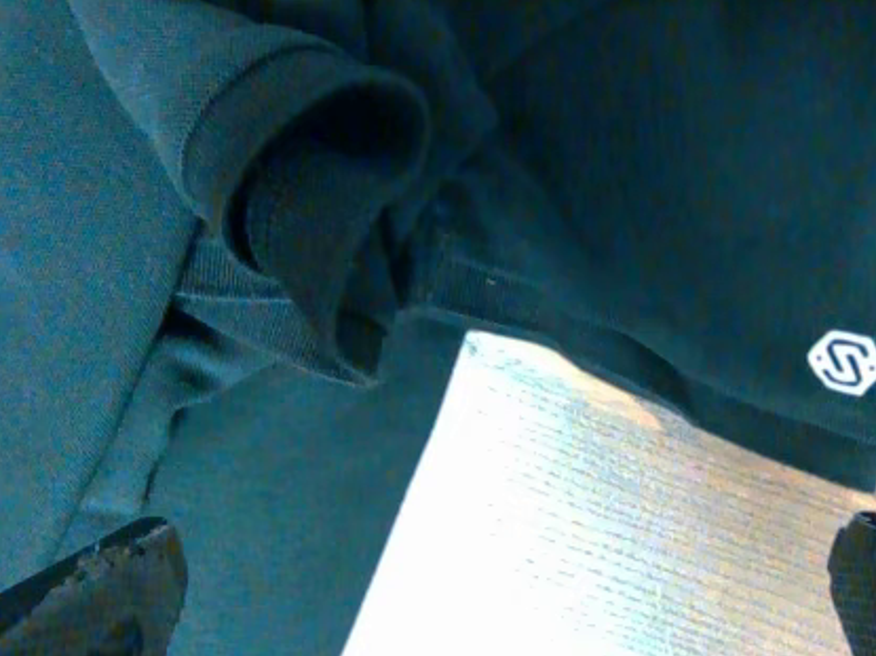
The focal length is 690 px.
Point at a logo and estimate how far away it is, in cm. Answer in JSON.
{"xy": [845, 353], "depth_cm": 18.6}
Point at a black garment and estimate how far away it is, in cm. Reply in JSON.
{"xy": [309, 148], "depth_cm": 12.3}
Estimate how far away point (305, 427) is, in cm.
19.0
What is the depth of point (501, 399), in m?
0.198
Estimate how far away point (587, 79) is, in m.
0.173
